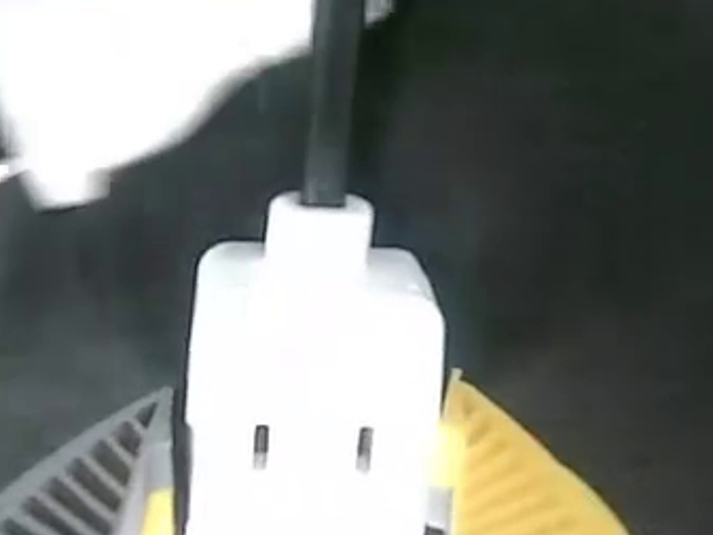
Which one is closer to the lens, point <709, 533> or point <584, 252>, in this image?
Point <584, 252>.

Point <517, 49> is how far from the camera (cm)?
About 10.4 centimetres from the camera.

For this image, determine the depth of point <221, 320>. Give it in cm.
Close to 10.1 centimetres.

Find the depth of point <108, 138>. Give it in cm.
About 10.3 centimetres.

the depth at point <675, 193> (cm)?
The depth is 11.4 centimetres.

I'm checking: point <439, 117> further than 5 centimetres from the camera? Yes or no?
Yes

